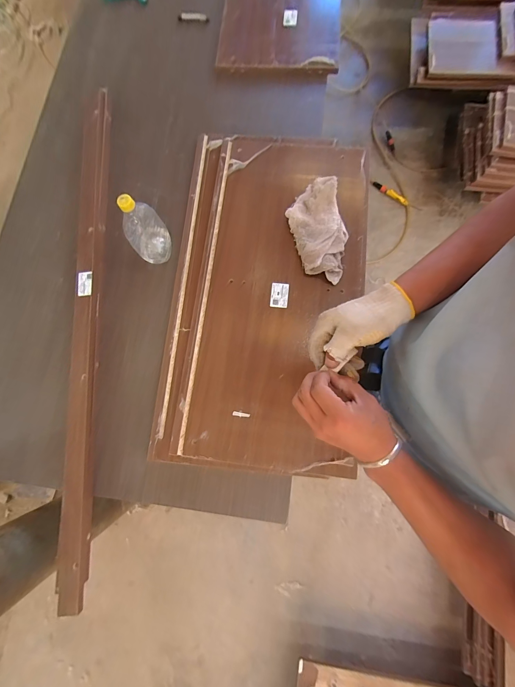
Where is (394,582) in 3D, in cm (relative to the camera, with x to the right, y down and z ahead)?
(52.4, 91.6, 113.2)

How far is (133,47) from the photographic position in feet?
2.860

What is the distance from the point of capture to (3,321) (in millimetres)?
724

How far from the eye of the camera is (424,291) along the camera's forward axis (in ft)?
1.228

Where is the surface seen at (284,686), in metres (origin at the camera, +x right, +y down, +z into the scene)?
(0.097, 1.233, 1.061)

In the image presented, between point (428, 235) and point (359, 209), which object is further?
point (428, 235)

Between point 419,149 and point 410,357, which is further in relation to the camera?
point 419,149

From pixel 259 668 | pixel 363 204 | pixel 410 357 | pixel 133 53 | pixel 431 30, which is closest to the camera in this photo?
pixel 410 357

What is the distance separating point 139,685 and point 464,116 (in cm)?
267.7

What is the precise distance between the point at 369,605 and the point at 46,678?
123.6 centimetres

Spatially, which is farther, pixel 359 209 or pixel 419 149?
pixel 419 149

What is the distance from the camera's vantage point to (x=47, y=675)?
3.581ft

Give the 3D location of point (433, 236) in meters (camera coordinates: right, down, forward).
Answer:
(0.833, -0.509, 1.379)

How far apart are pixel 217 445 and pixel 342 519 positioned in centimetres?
87.5

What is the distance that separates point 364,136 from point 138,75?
3.889ft

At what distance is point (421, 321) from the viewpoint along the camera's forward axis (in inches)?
14.88

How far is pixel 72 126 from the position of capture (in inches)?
30.49

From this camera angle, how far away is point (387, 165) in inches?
58.36

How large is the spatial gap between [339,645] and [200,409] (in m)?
1.169

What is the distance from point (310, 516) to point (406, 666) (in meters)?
0.566

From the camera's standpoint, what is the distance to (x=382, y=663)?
41.68 inches

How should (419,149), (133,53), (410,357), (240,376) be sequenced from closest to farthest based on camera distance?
(410,357)
(240,376)
(133,53)
(419,149)

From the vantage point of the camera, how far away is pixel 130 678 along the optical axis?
3.562 ft
